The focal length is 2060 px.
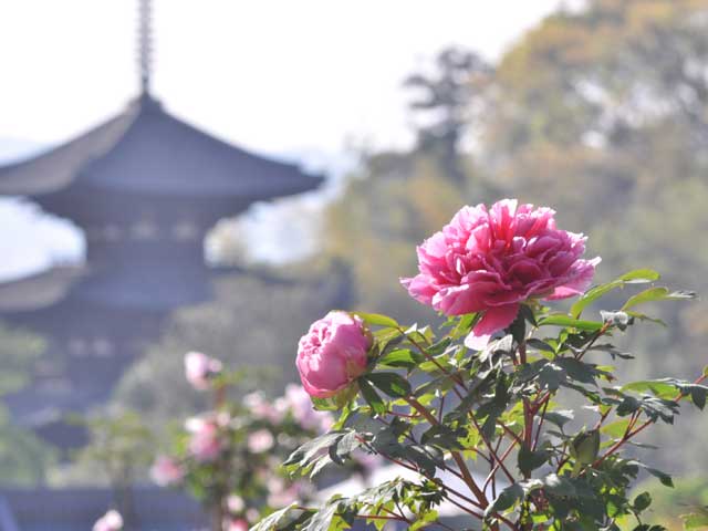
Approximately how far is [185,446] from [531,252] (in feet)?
14.4

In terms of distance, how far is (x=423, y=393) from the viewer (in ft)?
8.17

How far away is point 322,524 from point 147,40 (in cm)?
2861

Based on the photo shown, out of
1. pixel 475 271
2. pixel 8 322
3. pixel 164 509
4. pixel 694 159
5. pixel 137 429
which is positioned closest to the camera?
pixel 475 271

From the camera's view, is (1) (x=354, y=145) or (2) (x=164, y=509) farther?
(1) (x=354, y=145)

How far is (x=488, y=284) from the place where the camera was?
7.43 feet

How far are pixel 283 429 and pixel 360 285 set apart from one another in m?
35.3

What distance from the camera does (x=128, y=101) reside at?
29.9m

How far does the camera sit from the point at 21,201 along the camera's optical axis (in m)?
28.8

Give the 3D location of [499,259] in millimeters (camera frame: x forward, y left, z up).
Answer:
(2295, -162, 7)

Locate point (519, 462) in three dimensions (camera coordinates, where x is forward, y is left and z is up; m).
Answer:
(2.38, -0.19, -0.23)

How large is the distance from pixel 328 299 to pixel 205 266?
1906 mm

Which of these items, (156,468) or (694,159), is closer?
(156,468)

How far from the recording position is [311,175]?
28116mm

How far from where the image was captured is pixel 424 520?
8.70 feet

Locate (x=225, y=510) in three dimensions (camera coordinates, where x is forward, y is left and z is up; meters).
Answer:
(6.57, 0.41, -0.78)

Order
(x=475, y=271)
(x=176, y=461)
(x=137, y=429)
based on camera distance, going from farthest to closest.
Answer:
(x=137, y=429) > (x=176, y=461) > (x=475, y=271)

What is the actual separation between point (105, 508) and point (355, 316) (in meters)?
16.1

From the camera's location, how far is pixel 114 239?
94.3 feet

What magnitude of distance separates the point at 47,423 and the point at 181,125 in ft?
16.2

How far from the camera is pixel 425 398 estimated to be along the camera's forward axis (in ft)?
8.47

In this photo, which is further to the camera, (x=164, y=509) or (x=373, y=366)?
(x=164, y=509)

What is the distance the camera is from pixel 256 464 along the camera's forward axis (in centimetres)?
647
